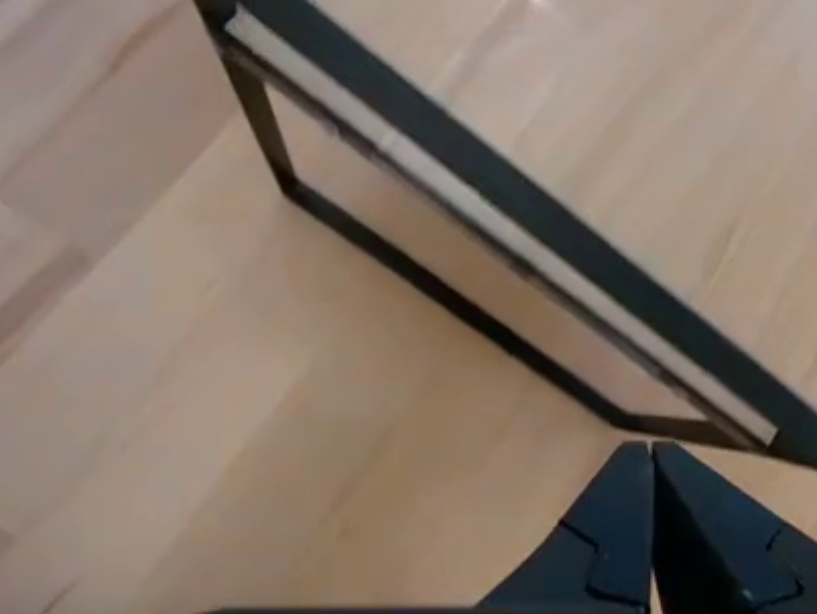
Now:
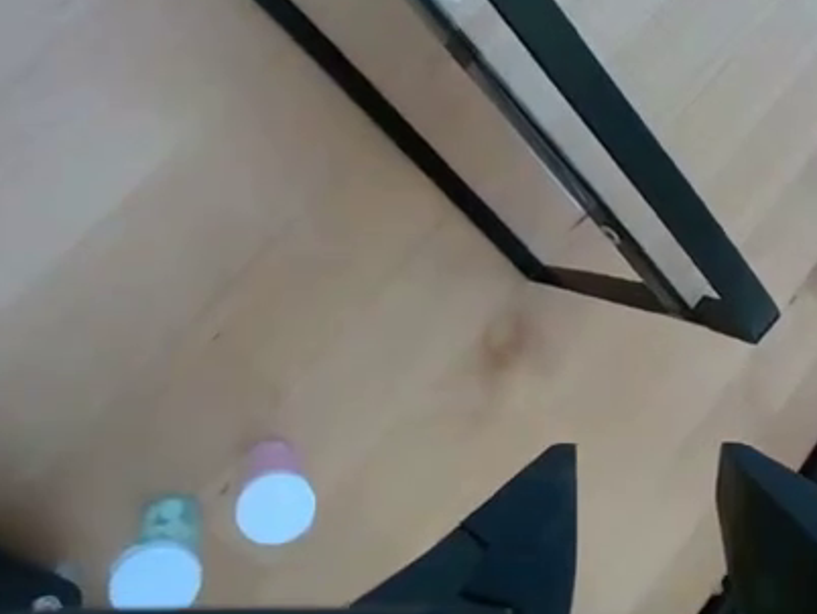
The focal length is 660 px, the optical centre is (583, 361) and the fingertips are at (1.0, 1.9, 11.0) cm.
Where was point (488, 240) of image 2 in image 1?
[573, 399]
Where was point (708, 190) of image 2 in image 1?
[761, 335]
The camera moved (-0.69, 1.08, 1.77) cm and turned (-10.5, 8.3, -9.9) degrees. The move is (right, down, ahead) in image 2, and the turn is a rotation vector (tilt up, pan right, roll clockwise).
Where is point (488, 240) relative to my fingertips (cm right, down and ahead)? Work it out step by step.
Match in image 1: (573, 399)
Lens distortion: small
Without the rotation = (573, 399) rotated by (10.5, -8.3, 9.9) degrees = (480, 267)
Parallax in y = 267 − 240 = 27 px
Pixels from centre = 267 − 361 = -94 px
Depth = (focal length × move down − pixels from centre × move ahead) / parallax = (660 × 1.08 − (-94) × 1.77) / 27 = (712.8 − (-166.38)) / 27 = 879.18 / 27 = 32.6 cm
Right of the camera = (x − centre x) × depth / focal length = (488 − 583) × 32.6 / 660 = -4.7 cm
Down from the camera = (y − centre y) × depth / focal length = (240 − 361) × 32.6 / 660 = -6.0 cm
From the fingertips = (right, down, depth) − fingertips = (-4.7, -6.0, 32.6) − (1.0, 1.9, 11.0) = (-5.7, -7.9, 21.6) cm
Between the fingers? no
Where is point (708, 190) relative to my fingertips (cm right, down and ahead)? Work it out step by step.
Match in image 1: (761, 335)
Lens distortion: small
Without the rotation = (761, 335) rotated by (10.5, -8.3, 9.9) degrees = (677, 237)
Parallax in y = 237 − 190 = 47 px
Pixels from centre = 237 − 361 = -124 px
Depth = (focal length × move down − pixels from centre × move ahead) / parallax = (660 × 1.08 − (-124) × 1.77) / 47 = (712.8 − (-219.48)) / 47 = 932.28 / 47 = 19.8 cm
Right of the camera = (x − centre x) × depth / focal length = (708 − 583) × 19.8 / 660 = 3.8 cm
Down from the camera = (y − centre y) × depth / focal length = (190 − 361) × 19.8 / 660 = -5.1 cm
From the fingertips = (right, down, depth) − fingertips = (3.8, -5.1, 19.8) − (1.0, 1.9, 11.0) = (2.8, -7.0, 8.8) cm
Between the fingers? no
